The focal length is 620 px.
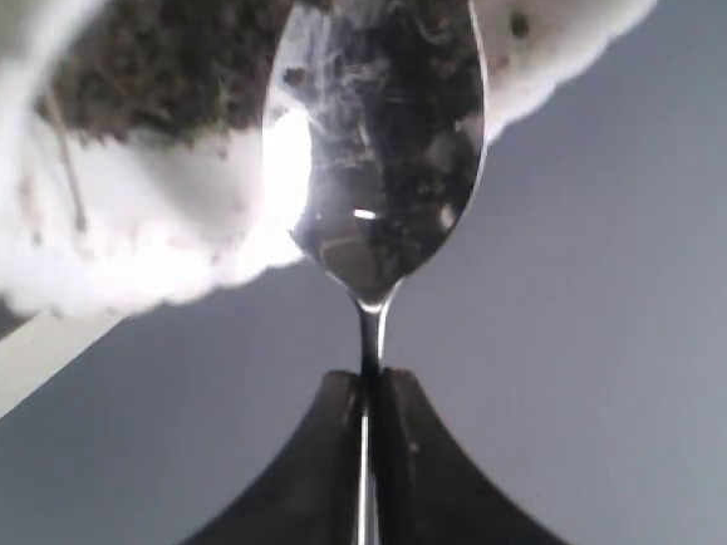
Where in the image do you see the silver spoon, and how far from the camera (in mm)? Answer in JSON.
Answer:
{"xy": [376, 137], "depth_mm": 107}

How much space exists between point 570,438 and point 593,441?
1.9 cm

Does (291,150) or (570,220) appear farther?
(570,220)

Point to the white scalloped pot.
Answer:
[162, 250]

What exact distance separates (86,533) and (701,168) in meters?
0.593

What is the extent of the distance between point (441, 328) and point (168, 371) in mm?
238

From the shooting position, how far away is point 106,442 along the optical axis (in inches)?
20.47

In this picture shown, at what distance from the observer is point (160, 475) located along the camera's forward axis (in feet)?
1.702

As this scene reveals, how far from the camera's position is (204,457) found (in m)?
0.515

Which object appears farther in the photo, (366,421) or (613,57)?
(613,57)

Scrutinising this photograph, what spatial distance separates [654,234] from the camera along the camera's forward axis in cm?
52.3

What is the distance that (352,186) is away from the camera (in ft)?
0.357

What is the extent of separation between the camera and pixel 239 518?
0.071 metres

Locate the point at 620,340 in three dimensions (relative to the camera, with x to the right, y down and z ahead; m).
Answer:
(0.221, 0.058, 0.532)

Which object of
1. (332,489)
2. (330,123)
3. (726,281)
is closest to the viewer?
(332,489)

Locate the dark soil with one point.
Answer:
(162,63)

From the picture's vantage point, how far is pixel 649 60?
0.519 m

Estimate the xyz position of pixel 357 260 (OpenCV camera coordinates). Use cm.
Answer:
(-0.1, -0.2, 11.3)

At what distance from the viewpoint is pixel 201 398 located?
0.510 m

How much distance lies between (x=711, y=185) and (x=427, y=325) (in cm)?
26.6
